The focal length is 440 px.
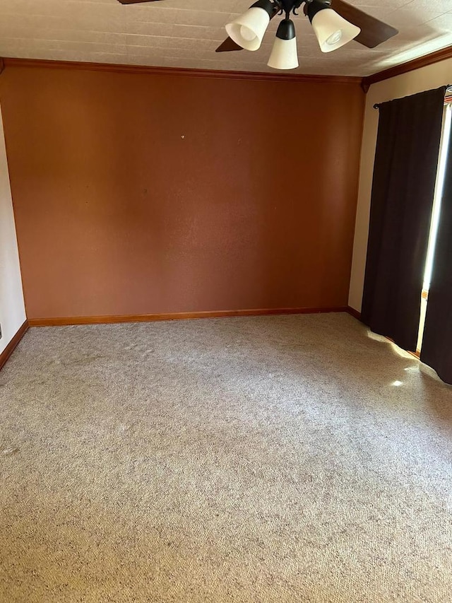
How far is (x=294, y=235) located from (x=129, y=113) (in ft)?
6.08

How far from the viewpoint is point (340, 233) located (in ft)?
14.3

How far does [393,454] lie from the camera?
7.57 ft

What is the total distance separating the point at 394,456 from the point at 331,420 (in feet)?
1.37

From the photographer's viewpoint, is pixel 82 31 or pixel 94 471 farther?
pixel 82 31

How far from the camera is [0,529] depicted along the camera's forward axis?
5.92ft

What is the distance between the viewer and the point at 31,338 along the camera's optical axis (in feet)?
12.4

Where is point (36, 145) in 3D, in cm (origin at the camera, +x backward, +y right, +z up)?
(-372, -160, 131)

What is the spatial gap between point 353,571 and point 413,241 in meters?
2.41

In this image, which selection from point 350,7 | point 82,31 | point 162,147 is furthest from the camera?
point 162,147

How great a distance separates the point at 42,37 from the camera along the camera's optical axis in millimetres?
2879

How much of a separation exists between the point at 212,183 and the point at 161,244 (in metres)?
0.74

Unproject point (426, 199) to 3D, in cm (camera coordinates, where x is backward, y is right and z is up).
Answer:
(-317, 144, 73)

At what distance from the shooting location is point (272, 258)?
4328 millimetres

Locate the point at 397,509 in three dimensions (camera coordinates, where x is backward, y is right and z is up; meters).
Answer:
(-1.94, 0.76, -0.91)

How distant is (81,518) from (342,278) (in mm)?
3403

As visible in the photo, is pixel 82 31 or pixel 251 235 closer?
pixel 82 31

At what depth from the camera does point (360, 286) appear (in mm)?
4328

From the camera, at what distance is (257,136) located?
4016mm

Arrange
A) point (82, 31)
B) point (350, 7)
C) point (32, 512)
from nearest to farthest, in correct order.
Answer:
point (350, 7) < point (32, 512) < point (82, 31)

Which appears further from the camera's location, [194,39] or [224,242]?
[224,242]

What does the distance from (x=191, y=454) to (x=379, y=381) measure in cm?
150

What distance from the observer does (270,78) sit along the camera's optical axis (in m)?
3.87
